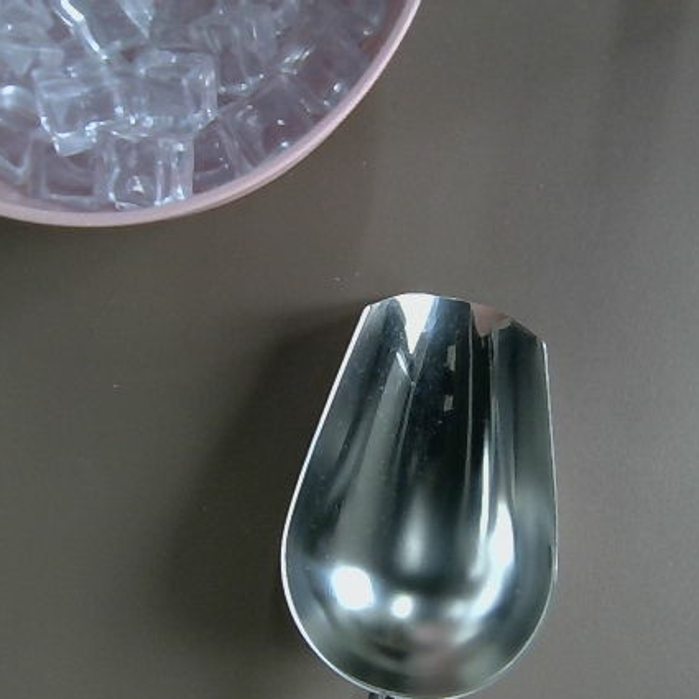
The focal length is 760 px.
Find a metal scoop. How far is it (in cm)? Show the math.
Location: (420, 538)
Endpoints: (283, 541), (555, 541)
Size in pixels = 555 - 283 = 272 px
True size ~ 9.8 cm
Distance = focal length * true size / size in pixels = 760 * 9.8 / 272 = 27.4 cm
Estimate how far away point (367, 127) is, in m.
0.305
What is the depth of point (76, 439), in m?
0.311
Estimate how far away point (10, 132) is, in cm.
24.1
